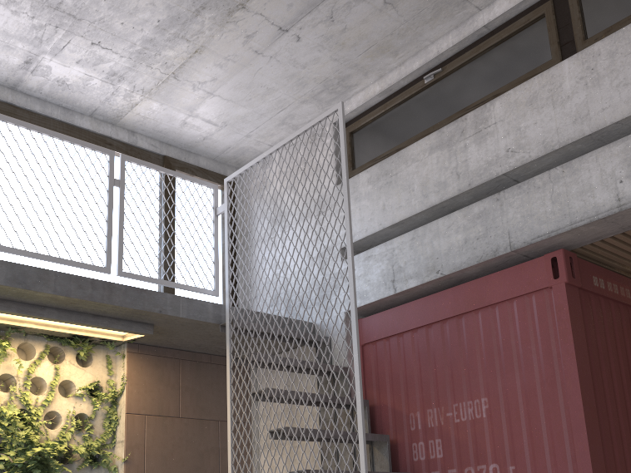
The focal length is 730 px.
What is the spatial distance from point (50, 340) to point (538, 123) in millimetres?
3873

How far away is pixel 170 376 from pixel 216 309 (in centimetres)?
89

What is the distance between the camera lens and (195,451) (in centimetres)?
588

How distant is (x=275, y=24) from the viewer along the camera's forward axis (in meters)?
5.58

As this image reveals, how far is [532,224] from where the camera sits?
475cm

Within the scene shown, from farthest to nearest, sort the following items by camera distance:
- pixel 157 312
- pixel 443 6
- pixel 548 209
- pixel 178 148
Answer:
pixel 178 148, pixel 443 6, pixel 157 312, pixel 548 209

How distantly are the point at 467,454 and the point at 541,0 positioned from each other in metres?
3.16

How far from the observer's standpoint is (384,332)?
5.65 metres

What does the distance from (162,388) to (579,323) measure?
3.29 metres

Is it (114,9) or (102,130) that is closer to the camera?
(114,9)

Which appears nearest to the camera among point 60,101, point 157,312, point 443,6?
point 157,312

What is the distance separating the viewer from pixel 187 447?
19.2 feet

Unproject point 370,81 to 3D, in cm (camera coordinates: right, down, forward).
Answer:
(46, -127, 627)

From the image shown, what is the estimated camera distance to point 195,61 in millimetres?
5924

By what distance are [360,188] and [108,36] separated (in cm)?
223

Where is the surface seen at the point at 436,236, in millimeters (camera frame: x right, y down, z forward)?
(881, 5, 5346)

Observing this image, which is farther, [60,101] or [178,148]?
[178,148]

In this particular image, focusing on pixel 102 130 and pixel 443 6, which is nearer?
pixel 443 6

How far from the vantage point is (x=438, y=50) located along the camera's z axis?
19.0ft

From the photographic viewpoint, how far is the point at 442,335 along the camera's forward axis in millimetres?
5231

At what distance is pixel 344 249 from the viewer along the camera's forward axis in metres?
6.15

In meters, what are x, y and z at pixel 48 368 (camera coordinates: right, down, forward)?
(-2.04, 1.01, 5.51)

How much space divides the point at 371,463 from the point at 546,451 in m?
1.39
